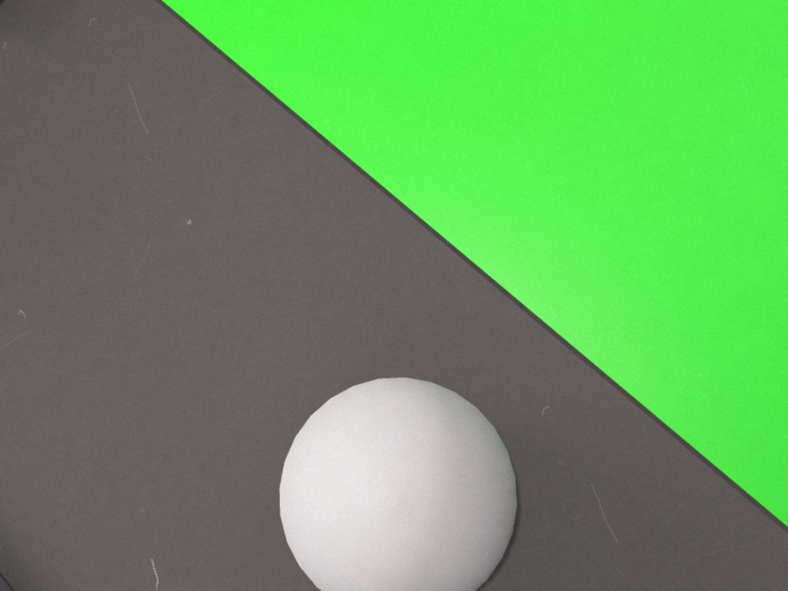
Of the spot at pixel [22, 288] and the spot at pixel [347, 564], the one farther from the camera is the spot at pixel [22, 288].
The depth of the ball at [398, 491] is 0.260 m.
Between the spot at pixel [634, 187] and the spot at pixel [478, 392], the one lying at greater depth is the spot at pixel [634, 187].
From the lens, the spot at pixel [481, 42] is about 1.342 m away.
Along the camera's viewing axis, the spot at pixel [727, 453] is 1.241 m out.
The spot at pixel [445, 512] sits 0.262 m from the camera.
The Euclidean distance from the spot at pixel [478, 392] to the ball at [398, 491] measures 0.078 m.
